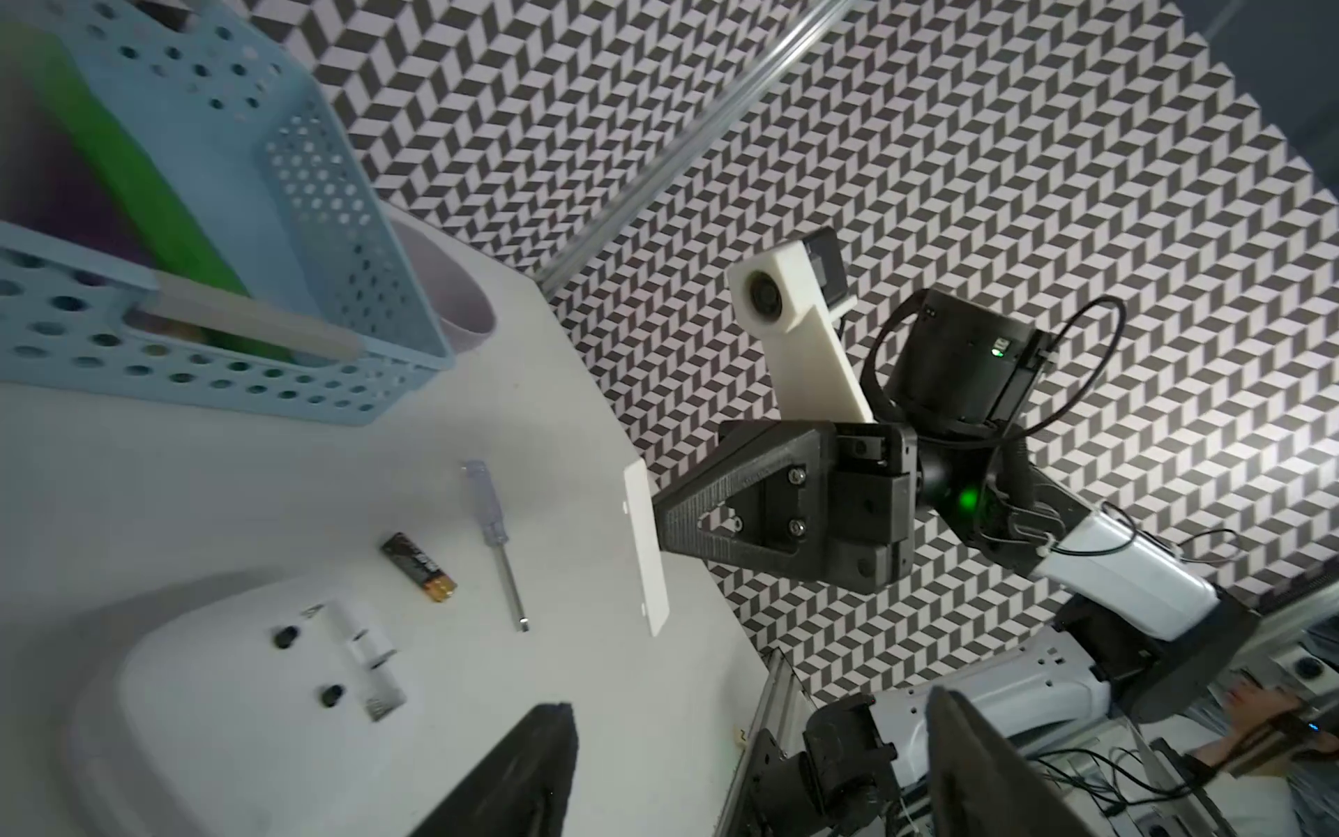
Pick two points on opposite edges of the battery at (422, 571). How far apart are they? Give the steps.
Physical size ≈ 5.3 cm
Opposite edges: (388, 539), (449, 596)
Size in pixels = √((449 - 388)² + (596 - 539)²) = 83 px
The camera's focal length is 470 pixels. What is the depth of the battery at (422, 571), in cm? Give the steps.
Distance = focal length · physical size / size in pixels = 470 · 5.3 / 83 = 30.0 cm
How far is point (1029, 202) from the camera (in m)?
0.66
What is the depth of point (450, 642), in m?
0.31
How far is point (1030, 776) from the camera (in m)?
0.07
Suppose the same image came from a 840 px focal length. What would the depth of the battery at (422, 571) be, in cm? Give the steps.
Distance = focal length · physical size / size in pixels = 840 · 5.3 / 83 = 53.6 cm
